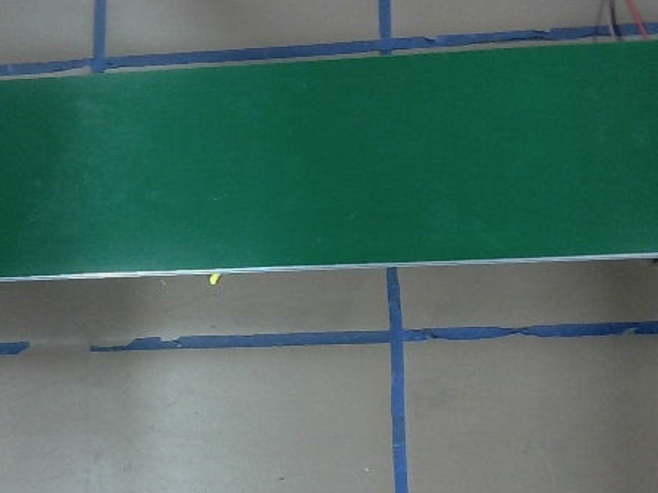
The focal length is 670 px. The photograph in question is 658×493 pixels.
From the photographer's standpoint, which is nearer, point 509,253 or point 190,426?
point 509,253

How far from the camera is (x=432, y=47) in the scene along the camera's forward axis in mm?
568

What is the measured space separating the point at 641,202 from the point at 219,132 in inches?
11.68

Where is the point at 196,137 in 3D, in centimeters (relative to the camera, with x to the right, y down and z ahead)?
(-9.6, -7.8, 48.8)

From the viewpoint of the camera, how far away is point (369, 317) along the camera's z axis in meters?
0.541

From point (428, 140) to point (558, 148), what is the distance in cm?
8.9

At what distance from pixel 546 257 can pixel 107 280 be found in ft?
1.128

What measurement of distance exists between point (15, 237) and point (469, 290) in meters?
0.347

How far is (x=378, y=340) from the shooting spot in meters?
0.539

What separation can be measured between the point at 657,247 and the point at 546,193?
0.082 metres

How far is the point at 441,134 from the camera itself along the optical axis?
18.96 inches

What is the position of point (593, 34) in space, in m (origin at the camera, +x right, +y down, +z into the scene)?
(0.213, -0.171, 0.564)

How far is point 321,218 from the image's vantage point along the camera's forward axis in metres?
0.476

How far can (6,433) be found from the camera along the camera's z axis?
540 millimetres

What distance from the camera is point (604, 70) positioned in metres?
0.483

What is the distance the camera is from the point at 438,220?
1.552ft

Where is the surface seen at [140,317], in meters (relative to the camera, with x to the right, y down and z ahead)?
(-0.155, 0.058, 0.548)

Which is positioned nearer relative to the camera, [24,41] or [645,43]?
[645,43]

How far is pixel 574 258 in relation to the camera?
475 mm

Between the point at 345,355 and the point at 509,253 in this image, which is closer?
the point at 509,253

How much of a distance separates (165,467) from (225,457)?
50 millimetres
